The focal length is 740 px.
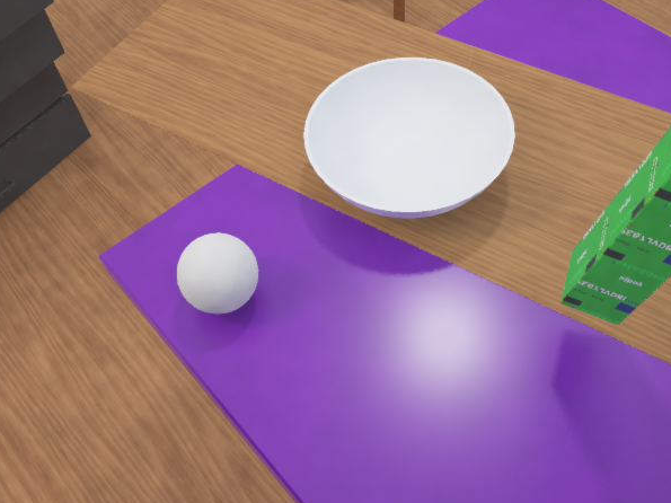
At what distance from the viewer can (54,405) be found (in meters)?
1.462

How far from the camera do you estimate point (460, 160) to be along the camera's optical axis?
59.4cm

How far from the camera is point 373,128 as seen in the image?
61.7 cm

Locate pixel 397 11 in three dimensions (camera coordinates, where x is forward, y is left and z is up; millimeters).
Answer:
(1859, -155, 600)

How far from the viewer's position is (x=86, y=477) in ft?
4.514

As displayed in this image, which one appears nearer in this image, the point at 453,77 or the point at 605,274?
the point at 605,274

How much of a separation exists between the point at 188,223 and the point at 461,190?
0.214 meters

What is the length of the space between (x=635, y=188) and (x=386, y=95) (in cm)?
26.9

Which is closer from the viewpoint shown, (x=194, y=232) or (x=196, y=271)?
(x=196, y=271)

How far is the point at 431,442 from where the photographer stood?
473 mm

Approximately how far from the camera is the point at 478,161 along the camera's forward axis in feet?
1.901

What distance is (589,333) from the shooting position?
0.507m

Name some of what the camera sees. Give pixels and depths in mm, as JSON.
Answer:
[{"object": "bowl", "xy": [408, 137], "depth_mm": 613}, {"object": "ball", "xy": [217, 273], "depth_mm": 495}]

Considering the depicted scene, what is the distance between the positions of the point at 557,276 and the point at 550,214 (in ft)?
0.182

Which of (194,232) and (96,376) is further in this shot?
(96,376)

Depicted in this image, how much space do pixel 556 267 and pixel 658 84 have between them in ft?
0.701

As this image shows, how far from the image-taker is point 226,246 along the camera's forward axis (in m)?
0.504

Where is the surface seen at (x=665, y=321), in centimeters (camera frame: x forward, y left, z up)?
(50.7, -22.4, -4.8)
